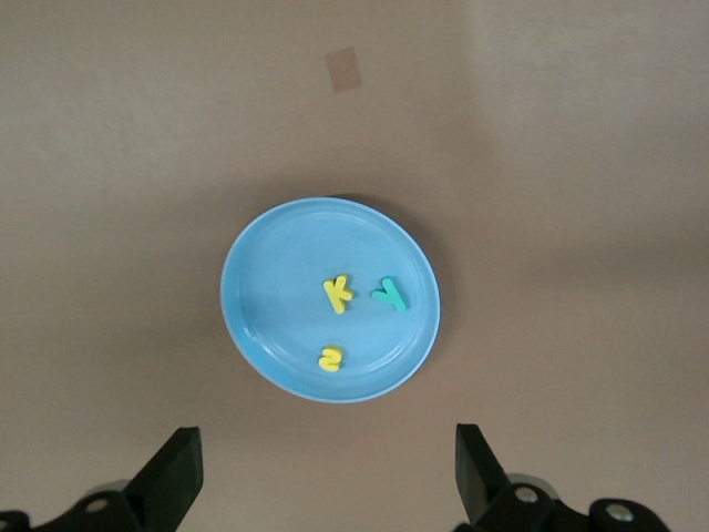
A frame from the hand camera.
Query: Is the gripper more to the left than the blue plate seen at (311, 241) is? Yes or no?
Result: No
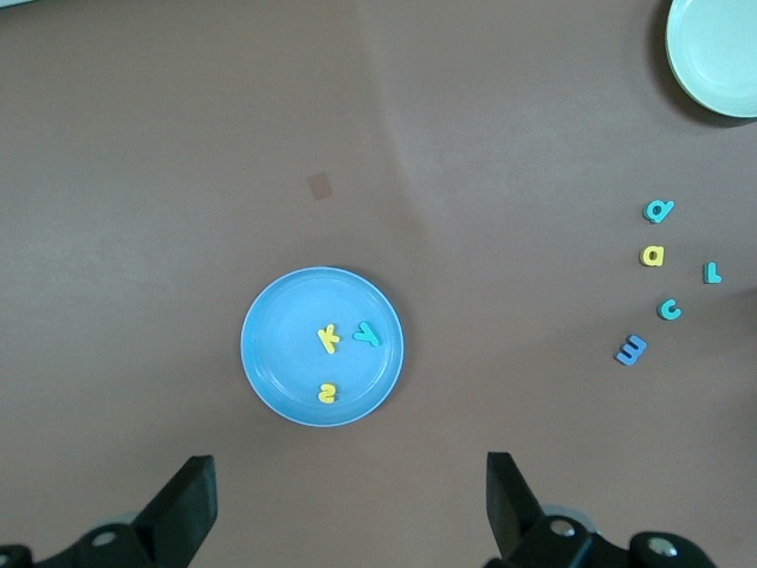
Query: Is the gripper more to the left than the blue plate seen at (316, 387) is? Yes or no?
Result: No
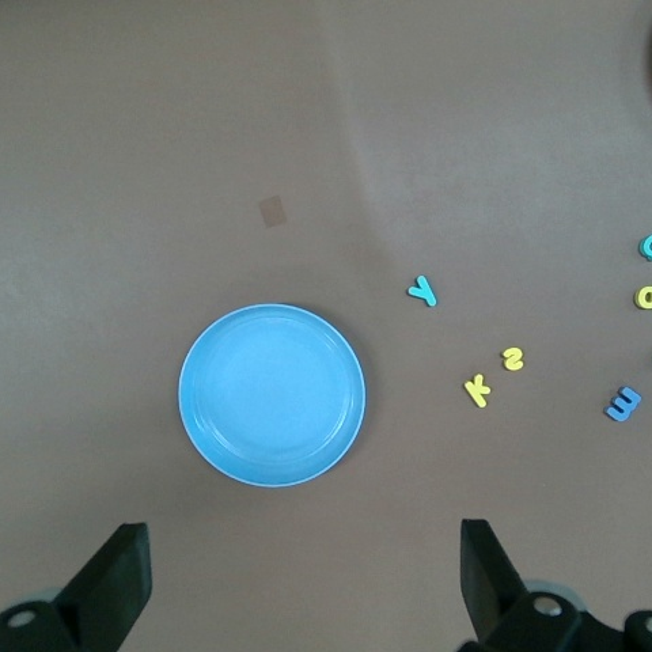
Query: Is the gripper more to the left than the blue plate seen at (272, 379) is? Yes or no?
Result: No
